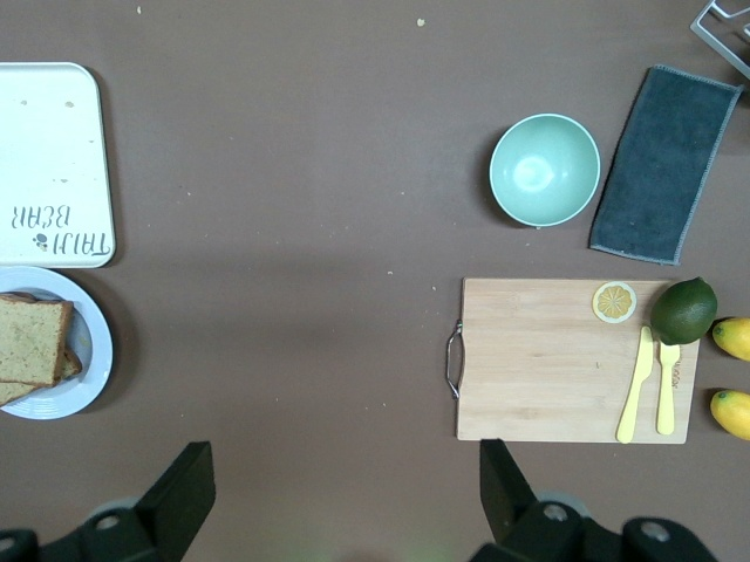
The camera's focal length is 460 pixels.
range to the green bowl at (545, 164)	582 mm
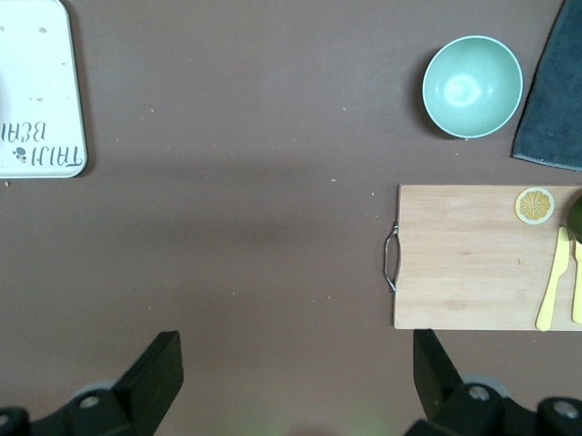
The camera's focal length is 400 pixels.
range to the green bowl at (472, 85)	562 mm
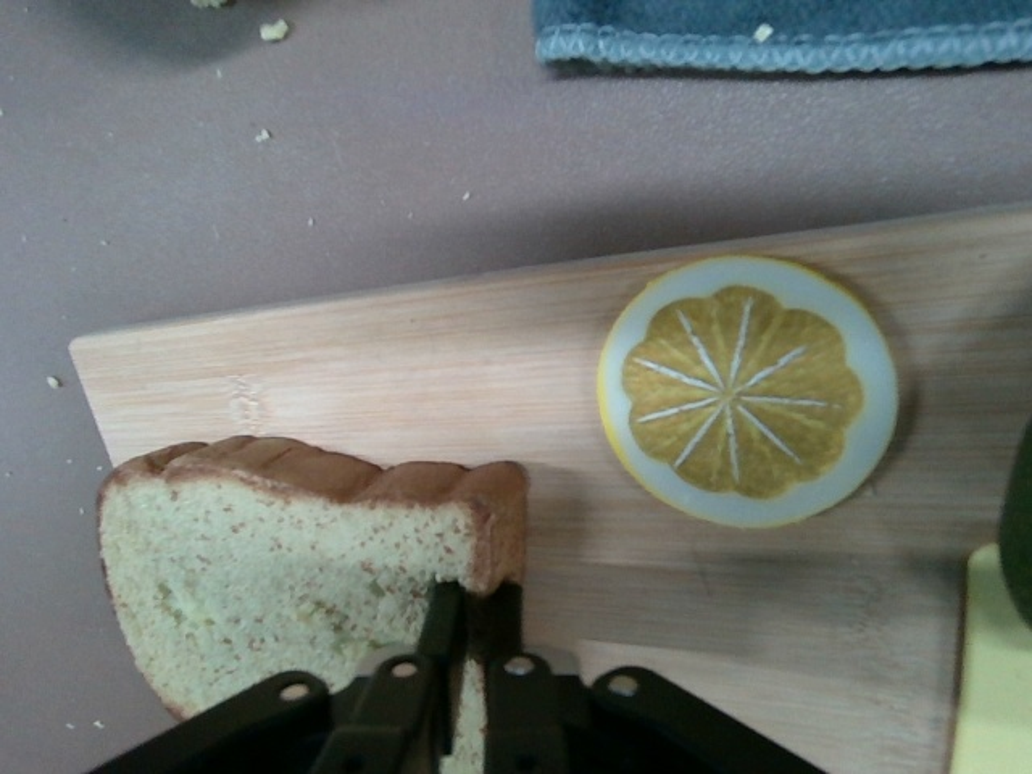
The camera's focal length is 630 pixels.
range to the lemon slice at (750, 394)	127 mm
